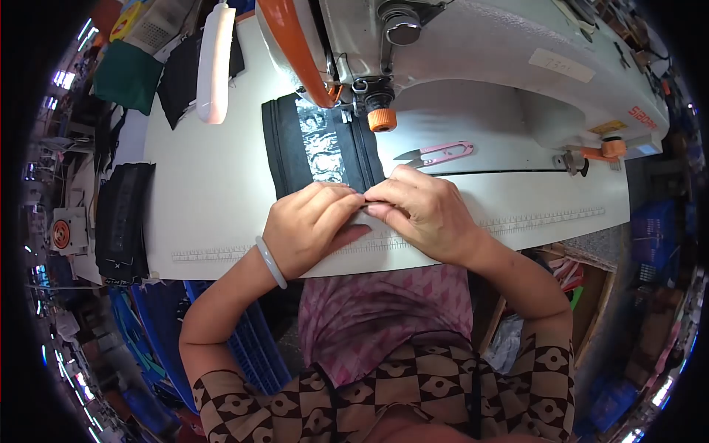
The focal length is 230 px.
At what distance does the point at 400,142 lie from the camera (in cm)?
27.1

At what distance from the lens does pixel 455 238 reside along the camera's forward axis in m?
0.21

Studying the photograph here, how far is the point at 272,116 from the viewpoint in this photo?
268mm

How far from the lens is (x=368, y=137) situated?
0.891 feet

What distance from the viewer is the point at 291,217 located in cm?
20.7

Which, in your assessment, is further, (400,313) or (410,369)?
(400,313)

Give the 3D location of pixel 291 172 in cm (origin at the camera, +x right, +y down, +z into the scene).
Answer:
(-9.5, -6.5, 27.2)

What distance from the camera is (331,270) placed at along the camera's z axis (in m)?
0.29

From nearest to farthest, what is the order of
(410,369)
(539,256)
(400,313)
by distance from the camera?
(410,369) → (400,313) → (539,256)

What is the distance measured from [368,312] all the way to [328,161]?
0.966ft

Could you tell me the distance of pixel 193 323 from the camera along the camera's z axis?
0.721ft

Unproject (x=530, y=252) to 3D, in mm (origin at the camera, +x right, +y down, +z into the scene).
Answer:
(536, 95, 597)

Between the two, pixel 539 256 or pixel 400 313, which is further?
pixel 539 256

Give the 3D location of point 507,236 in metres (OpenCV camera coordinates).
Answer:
(0.194, 0.017, 0.271)

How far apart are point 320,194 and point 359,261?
0.351 feet

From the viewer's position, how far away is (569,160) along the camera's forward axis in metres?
0.25

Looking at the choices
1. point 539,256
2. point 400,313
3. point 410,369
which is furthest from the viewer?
point 539,256

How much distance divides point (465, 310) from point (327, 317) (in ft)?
1.04

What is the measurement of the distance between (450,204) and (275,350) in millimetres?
827

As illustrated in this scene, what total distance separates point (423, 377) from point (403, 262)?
15.1 centimetres

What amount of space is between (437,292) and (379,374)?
9.74 inches

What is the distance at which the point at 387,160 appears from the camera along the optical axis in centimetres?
27.4
